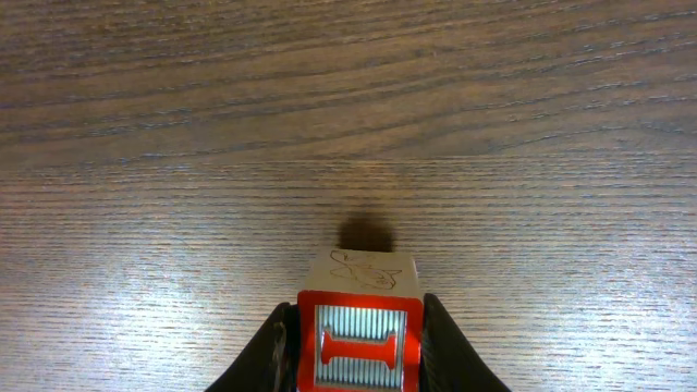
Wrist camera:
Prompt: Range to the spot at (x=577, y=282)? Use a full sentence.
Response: Along the camera's viewing axis, the spot at (x=577, y=282) is 12 centimetres out.

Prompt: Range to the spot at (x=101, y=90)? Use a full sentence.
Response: Along the camera's viewing axis, the spot at (x=101, y=90) is 12 centimetres out.

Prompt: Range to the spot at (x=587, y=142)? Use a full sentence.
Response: Along the camera's viewing axis, the spot at (x=587, y=142) is 10 centimetres out.

